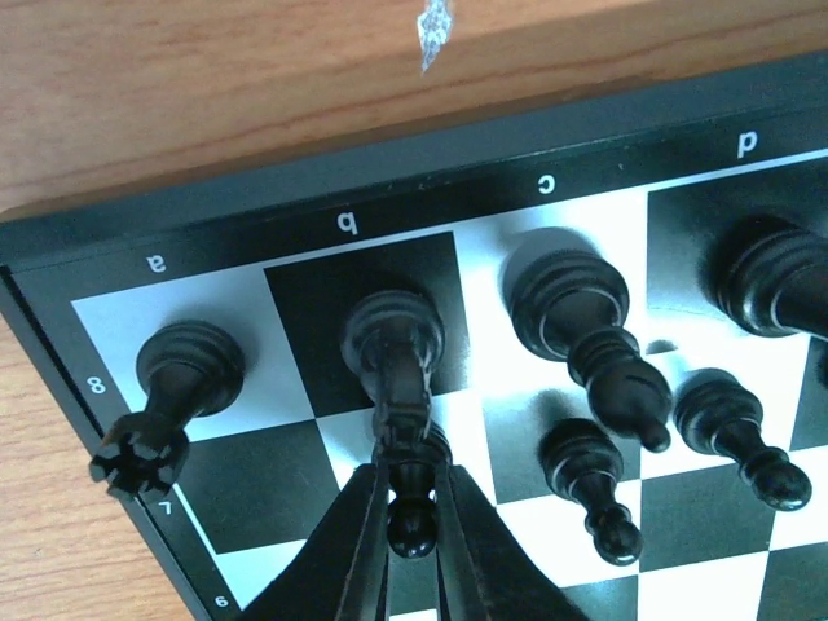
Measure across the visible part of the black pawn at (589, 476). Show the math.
True span ≈ 2.5 cm
Opposite edges: (553, 428), (641, 546)
Span in the image = √((641 − 553)² + (546 − 428)²) = 147 px
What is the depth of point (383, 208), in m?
0.079
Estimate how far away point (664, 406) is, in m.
0.058
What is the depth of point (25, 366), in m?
0.107
